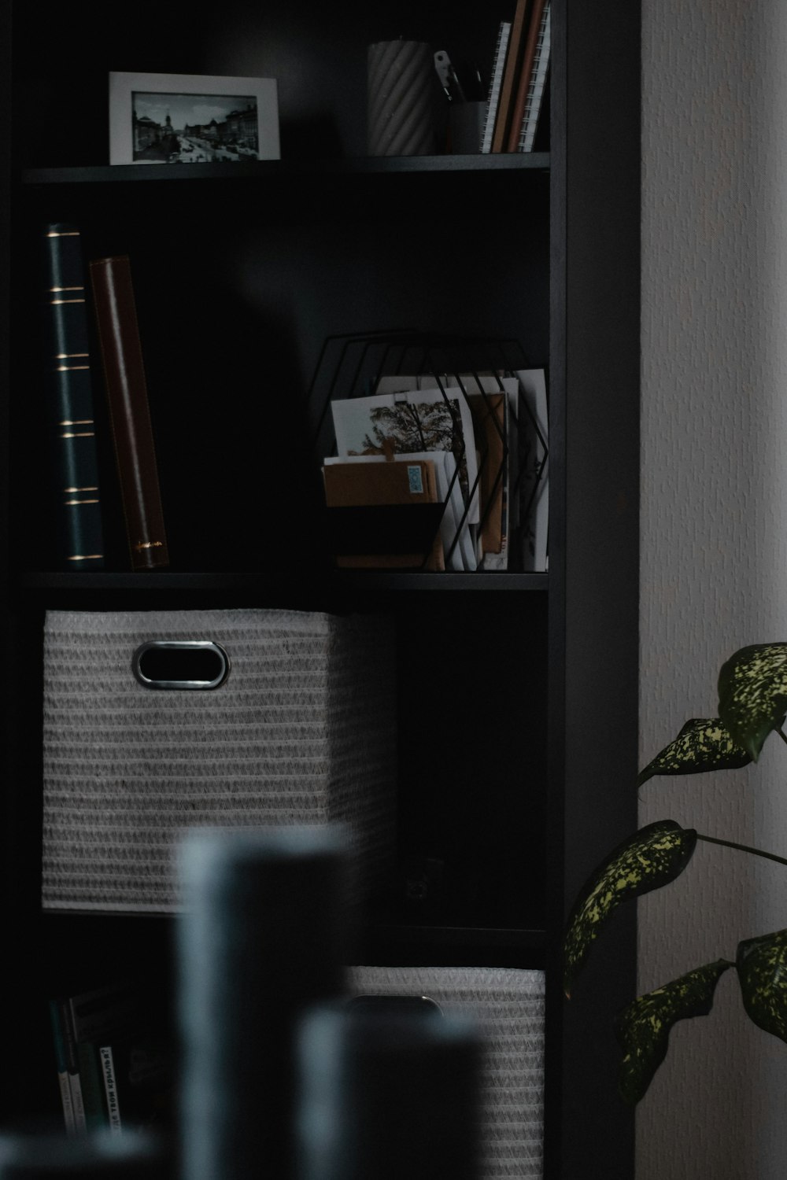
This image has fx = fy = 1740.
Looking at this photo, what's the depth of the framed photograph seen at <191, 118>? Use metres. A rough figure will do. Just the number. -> 1.9
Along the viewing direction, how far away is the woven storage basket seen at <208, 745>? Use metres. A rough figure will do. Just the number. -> 1.7
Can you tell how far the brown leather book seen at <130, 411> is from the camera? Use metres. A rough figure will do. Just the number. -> 1.8
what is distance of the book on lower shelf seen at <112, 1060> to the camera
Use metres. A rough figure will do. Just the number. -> 1.9
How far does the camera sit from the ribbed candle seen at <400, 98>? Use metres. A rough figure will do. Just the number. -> 1.8
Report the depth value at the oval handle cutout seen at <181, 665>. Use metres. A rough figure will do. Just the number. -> 2.0
